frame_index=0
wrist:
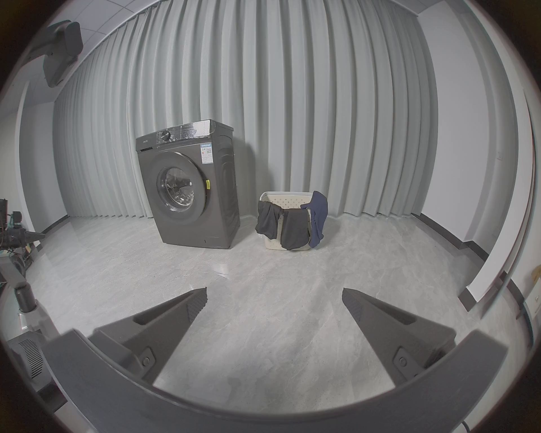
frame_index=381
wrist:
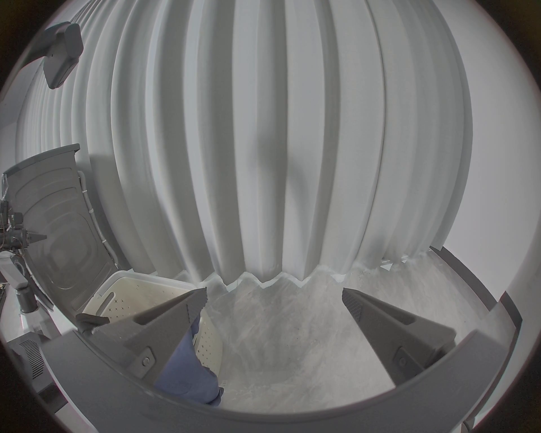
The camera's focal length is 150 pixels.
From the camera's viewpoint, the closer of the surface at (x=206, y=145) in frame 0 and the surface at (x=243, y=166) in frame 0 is the surface at (x=206, y=145) in frame 0.
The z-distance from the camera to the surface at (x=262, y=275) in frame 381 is 721 millimeters.
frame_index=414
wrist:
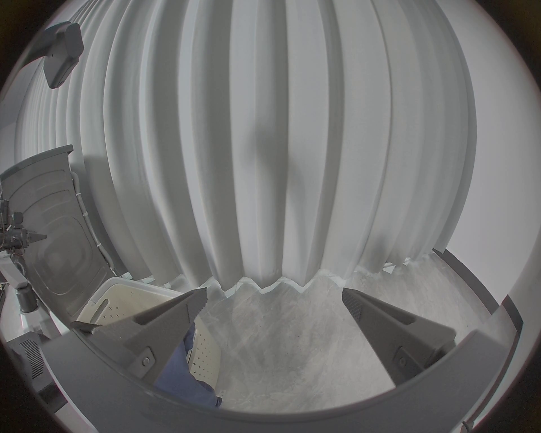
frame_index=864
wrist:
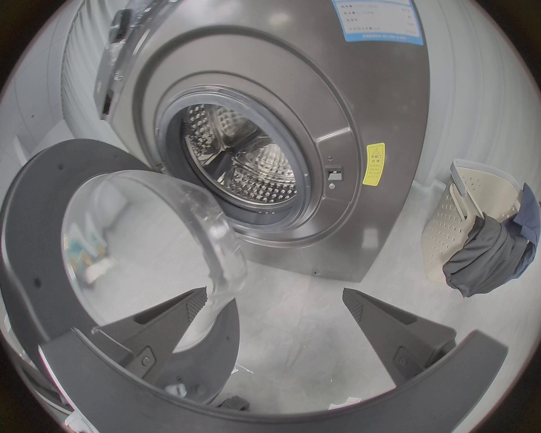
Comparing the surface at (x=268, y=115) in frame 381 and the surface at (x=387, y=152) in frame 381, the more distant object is the surface at (x=387, y=152) in frame 381.
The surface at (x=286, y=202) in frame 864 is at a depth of 352 millimeters.
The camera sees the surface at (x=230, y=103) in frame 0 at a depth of 1011 millimeters.
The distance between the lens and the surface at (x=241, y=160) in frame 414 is 489 millimeters.
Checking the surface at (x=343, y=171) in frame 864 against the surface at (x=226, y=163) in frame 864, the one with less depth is the surface at (x=343, y=171) in frame 864.
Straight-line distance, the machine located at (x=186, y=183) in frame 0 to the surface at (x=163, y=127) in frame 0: 813 millimeters.
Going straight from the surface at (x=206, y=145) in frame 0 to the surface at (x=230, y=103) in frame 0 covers 630 millimeters.
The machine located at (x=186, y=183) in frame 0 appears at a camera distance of 928 millimeters.
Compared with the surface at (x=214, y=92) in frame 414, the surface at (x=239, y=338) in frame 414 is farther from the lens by 125 millimeters.
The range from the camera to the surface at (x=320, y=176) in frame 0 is 1298 millimeters.
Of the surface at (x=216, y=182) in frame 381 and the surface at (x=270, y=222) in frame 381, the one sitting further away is the surface at (x=270, y=222) in frame 381.
